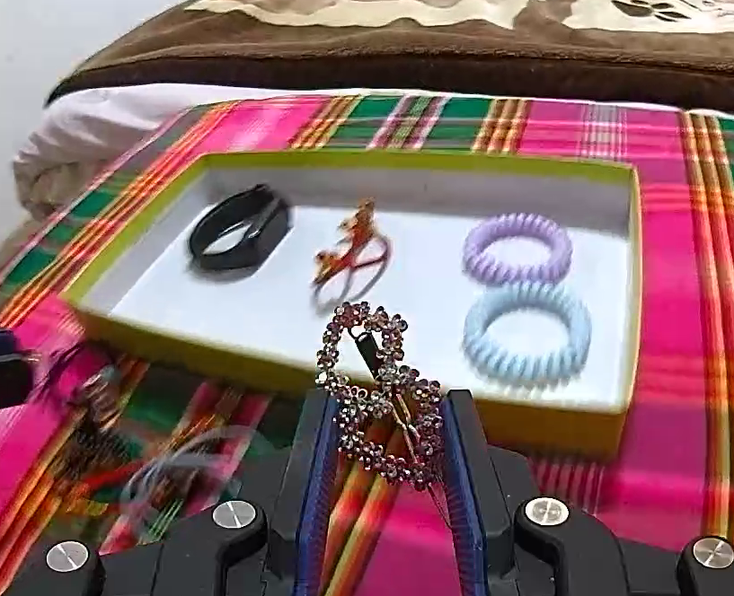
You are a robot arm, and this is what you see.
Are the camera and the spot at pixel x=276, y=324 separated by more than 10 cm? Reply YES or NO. YES.
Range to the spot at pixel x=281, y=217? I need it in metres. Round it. Approx. 0.32 m.
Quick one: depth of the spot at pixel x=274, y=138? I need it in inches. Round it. Approx. 17 in.
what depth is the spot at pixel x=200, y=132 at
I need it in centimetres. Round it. Approx. 47 cm.
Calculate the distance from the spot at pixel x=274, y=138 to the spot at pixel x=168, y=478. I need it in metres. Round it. Approx. 0.29 m.
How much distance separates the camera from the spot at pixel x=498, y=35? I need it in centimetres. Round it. Approx. 63 cm.
